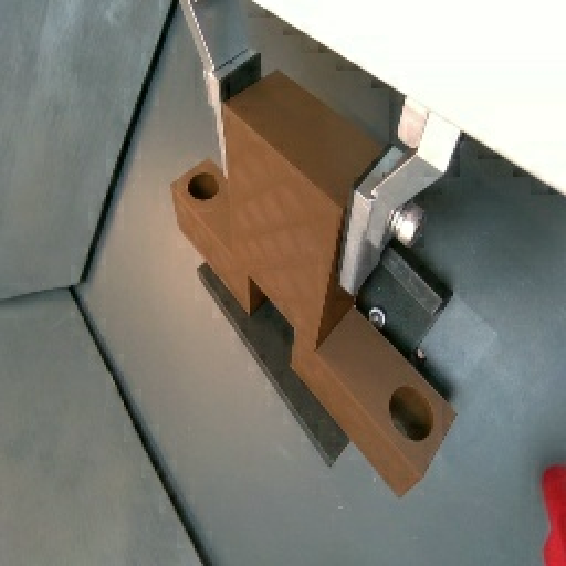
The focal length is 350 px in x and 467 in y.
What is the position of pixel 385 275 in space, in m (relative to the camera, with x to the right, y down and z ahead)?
(0.060, -0.003, 0.190)

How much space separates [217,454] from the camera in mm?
265

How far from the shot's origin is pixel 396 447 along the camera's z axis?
0.473 ft

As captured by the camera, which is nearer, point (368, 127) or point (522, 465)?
point (522, 465)

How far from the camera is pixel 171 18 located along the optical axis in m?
0.284

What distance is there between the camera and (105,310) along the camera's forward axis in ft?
1.119

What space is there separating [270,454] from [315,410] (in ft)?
0.227

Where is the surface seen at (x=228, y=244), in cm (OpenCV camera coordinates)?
(-2.7, -1.6, 19.2)

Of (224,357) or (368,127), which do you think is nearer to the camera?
(368,127)

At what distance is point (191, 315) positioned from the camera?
278 millimetres

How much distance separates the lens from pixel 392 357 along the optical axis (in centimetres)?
16.6

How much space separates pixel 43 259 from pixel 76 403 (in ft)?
0.374

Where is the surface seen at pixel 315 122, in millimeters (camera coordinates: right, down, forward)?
(15, -46, 131)

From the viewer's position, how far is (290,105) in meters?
0.136

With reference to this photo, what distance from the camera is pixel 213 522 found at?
0.883ft

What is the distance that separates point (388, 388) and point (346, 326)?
0.030m

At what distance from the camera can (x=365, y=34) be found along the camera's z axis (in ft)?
0.248

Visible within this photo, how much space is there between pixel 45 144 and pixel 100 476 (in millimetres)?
224

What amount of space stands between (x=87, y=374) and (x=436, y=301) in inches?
12.42

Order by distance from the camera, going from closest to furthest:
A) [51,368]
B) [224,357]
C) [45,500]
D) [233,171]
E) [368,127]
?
1. [233,171]
2. [368,127]
3. [224,357]
4. [45,500]
5. [51,368]

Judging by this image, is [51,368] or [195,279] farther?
[51,368]

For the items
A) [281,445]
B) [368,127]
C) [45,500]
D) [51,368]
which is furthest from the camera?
[51,368]

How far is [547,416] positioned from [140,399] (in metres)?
0.296
